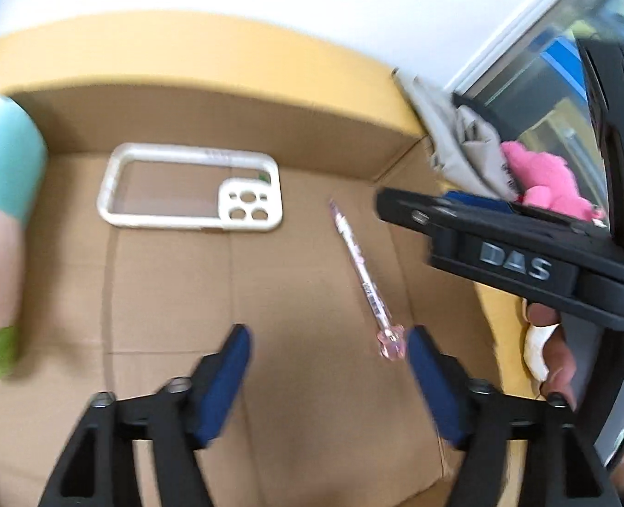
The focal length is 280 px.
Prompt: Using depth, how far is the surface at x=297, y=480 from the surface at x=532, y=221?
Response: 21.3 centimeters

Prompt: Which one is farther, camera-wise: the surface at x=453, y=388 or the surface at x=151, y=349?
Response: the surface at x=151, y=349

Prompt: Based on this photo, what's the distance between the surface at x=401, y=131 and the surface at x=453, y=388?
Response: 24.0 centimeters

